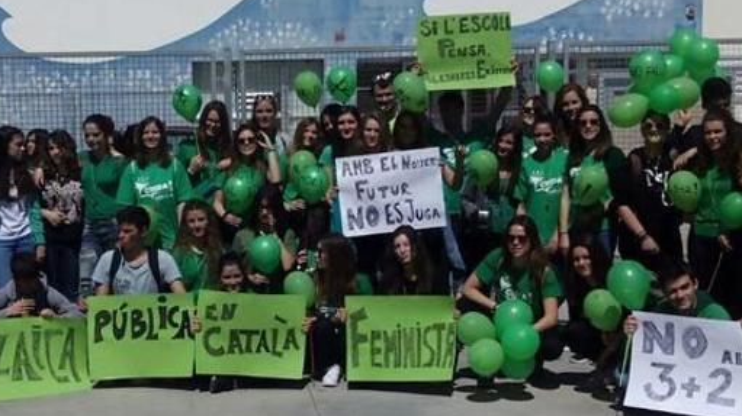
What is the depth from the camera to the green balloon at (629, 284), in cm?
580.1
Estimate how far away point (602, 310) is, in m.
5.93
